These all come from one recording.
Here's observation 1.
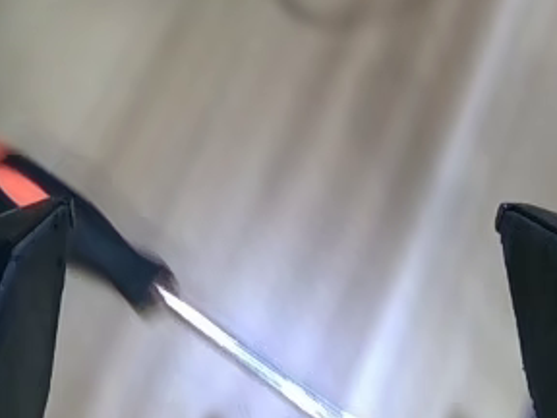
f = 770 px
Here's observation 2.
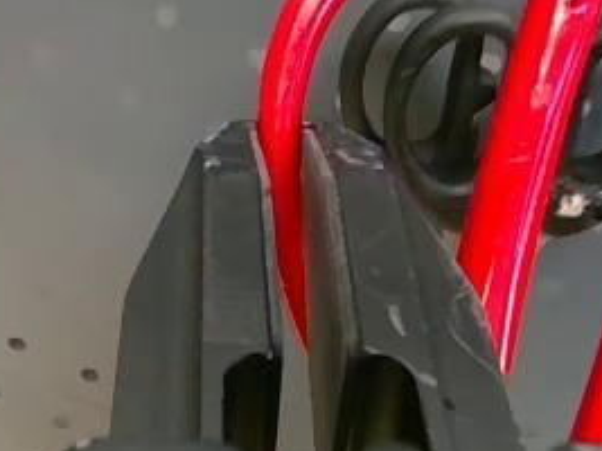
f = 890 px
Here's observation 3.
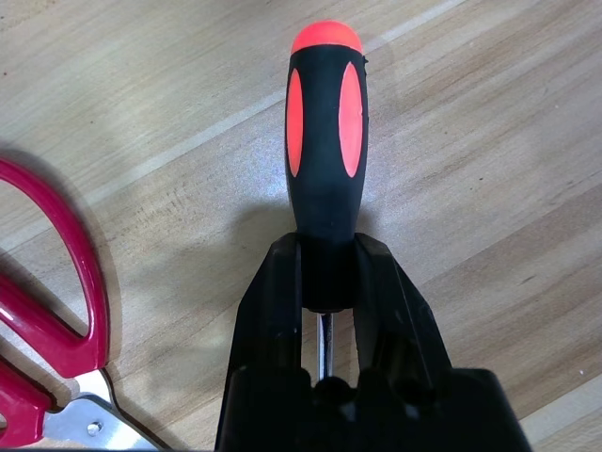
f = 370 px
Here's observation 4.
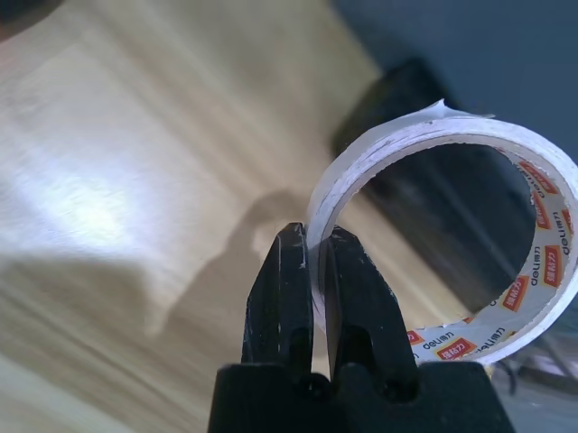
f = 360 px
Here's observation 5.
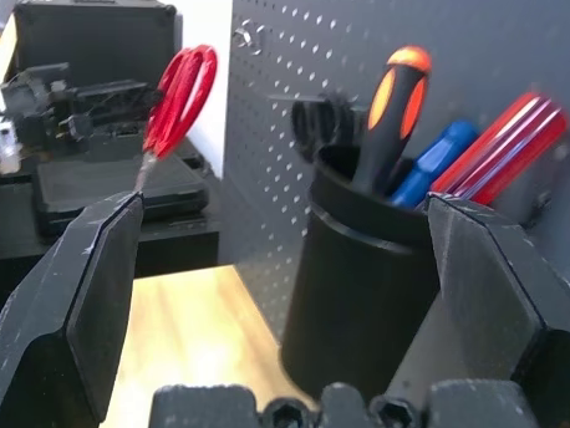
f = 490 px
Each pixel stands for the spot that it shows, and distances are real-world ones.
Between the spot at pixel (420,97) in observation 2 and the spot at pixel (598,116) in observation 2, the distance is 0.045 m.
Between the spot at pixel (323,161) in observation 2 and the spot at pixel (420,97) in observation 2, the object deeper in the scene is the spot at pixel (420,97) in observation 2.
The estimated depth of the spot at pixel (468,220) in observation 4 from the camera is 0.203 m.
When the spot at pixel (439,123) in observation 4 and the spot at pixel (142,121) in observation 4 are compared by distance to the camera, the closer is the spot at pixel (439,123) in observation 4.
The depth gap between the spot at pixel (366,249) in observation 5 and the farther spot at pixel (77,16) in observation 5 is 1.109 m.
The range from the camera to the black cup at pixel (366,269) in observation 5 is 0.217 m.
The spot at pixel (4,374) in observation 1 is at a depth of 0.091 m.
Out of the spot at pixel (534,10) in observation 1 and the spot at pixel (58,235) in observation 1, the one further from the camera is the spot at pixel (534,10) in observation 1.
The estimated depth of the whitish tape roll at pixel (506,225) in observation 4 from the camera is 0.218 m.
